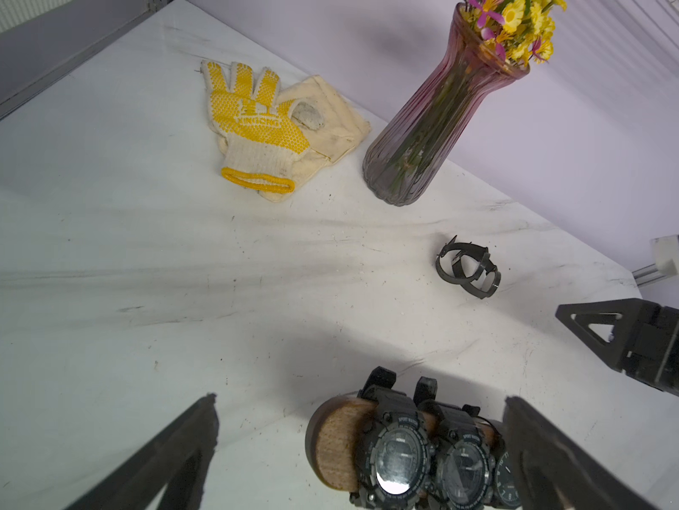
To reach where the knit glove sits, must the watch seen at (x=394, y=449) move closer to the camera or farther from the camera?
farther
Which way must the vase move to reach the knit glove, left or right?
left
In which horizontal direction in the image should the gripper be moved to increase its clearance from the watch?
left
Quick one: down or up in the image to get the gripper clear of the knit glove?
down
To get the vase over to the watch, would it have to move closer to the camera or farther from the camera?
closer
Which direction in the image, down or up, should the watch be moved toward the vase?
up
